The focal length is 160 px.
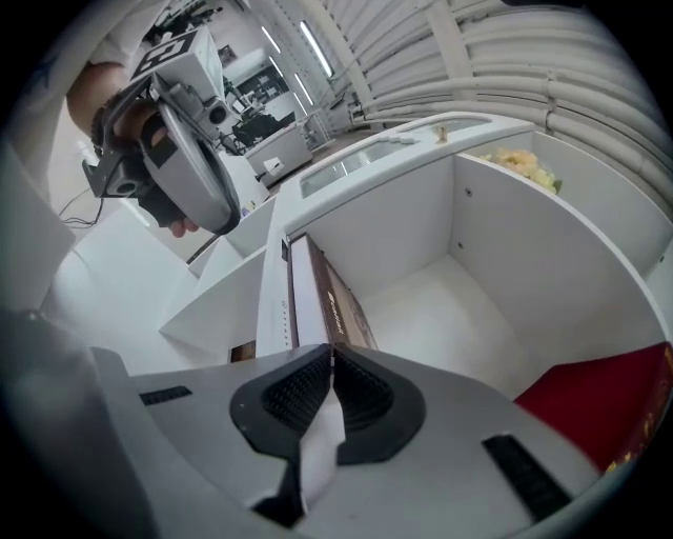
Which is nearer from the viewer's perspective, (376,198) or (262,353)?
(262,353)

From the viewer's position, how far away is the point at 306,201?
24.1cm

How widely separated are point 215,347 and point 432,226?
706 millimetres

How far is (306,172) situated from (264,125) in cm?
377.4

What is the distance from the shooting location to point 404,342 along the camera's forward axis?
0.288 m

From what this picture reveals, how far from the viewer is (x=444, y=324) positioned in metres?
0.272

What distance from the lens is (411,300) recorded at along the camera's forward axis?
33.1cm

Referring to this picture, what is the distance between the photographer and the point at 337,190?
0.711ft

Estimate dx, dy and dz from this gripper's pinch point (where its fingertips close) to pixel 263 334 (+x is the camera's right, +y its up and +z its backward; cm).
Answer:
(-5.6, -0.5, -1.8)

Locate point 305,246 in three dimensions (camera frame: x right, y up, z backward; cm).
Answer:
(-3.9, 2.6, -19.4)

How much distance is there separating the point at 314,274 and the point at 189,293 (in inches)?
23.65

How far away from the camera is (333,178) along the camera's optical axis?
0.276 metres

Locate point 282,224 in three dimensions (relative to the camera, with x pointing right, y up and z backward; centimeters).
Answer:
(-8.0, 6.3, -22.3)

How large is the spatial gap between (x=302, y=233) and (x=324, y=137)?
3.052 m

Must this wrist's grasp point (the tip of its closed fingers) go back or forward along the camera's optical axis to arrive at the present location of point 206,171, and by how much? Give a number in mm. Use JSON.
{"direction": "back", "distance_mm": 28}

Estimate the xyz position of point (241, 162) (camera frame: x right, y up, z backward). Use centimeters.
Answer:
(-106.7, 117.2, -143.4)

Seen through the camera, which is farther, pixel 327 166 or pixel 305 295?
pixel 327 166

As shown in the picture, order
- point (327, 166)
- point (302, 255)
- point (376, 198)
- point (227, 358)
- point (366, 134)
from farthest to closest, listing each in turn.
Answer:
point (366, 134) > point (227, 358) > point (327, 166) > point (376, 198) > point (302, 255)

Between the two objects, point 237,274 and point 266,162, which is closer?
point 237,274

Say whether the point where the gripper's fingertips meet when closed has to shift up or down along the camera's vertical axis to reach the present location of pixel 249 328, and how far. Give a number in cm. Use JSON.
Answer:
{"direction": "down", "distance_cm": 11.3}

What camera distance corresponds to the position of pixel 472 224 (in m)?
0.229

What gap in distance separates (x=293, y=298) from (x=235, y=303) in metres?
0.237

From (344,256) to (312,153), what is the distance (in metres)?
2.949

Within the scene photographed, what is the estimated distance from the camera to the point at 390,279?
1.180 ft

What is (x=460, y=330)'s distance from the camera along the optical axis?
0.826ft

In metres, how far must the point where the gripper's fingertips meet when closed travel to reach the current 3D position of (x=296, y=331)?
0.040

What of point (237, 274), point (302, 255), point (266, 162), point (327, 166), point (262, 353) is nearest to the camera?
point (262, 353)
